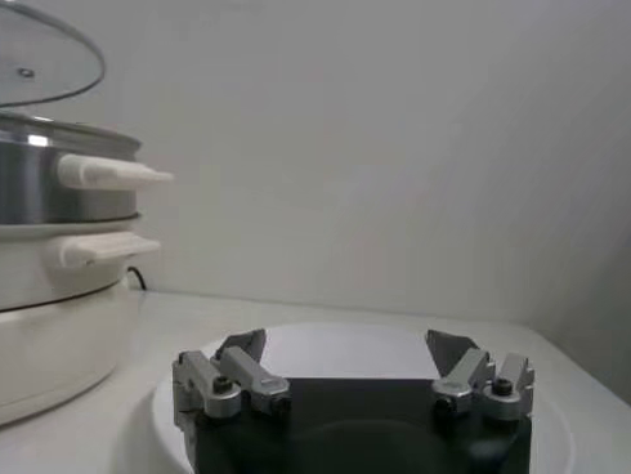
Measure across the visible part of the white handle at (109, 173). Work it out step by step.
Physical size ≈ 9.0 cm
Edge pixels: (58, 170), (171, 177)
Size in pixels = √((171 - 58)² + (177 - 170)²) = 113 px
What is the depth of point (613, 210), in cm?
65.9
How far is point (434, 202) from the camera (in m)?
0.67
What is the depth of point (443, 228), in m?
0.67
